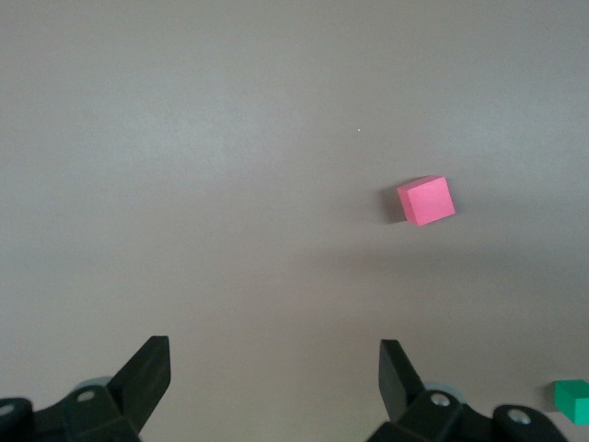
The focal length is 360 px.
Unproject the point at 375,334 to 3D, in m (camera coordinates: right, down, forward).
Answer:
(0.140, 0.197, 0.641)

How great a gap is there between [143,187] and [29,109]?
22.7cm

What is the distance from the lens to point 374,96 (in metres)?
0.573

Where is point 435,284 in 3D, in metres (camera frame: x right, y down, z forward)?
(0.242, 0.105, 0.621)

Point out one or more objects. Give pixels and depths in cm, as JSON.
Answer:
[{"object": "green cube", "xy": [572, 401], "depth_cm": 60.6}]

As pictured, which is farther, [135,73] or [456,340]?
[456,340]

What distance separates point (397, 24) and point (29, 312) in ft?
2.674

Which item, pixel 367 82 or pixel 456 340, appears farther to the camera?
pixel 456 340

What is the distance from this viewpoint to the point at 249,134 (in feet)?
1.934

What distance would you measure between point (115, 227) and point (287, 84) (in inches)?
15.19

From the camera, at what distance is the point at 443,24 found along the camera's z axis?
1.808ft

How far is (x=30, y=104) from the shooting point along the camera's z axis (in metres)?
0.593

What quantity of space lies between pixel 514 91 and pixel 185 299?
65.5 centimetres

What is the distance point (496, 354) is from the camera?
25.14 inches

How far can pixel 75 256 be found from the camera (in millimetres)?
636

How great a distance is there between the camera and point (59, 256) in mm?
637

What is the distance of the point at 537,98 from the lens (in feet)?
1.853
